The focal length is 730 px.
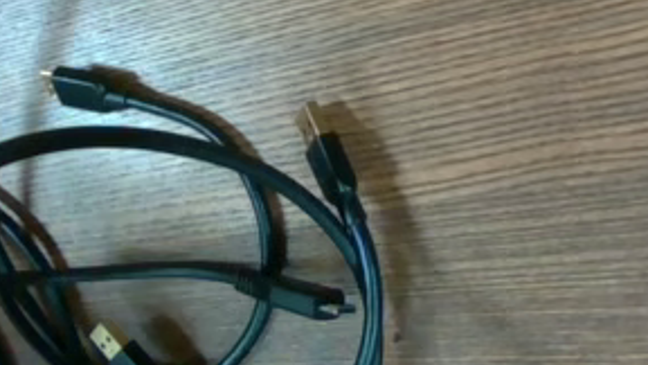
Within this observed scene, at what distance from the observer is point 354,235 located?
0.741ft

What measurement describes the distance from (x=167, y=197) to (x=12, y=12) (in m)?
0.09

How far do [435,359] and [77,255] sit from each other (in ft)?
0.45

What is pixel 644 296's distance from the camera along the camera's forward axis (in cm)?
21.3

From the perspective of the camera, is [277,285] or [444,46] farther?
[277,285]

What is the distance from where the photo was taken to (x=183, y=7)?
24.3 centimetres

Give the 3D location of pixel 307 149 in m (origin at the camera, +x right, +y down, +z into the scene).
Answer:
(-0.006, -0.010, 0.232)

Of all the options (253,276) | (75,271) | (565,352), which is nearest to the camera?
(565,352)

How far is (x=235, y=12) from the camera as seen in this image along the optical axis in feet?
0.78

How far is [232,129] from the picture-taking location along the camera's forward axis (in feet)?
0.80

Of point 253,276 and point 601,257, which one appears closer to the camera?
point 601,257

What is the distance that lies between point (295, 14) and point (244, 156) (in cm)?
4.9

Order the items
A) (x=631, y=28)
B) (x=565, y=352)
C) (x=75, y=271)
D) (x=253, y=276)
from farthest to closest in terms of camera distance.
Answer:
(x=75, y=271) > (x=253, y=276) > (x=565, y=352) > (x=631, y=28)

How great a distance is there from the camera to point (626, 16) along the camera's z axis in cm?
20.2

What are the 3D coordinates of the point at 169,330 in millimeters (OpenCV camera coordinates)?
(-57, 54, 266)

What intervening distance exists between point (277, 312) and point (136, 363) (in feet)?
0.18

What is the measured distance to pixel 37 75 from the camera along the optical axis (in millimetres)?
266

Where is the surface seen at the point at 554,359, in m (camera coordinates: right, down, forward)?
(0.069, 0.053, 0.224)

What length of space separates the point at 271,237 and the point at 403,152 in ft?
0.17

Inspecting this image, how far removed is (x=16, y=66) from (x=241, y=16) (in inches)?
3.75

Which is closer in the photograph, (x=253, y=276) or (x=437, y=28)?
(x=437, y=28)

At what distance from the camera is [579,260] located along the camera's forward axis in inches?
8.55

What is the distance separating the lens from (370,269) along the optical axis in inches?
8.88
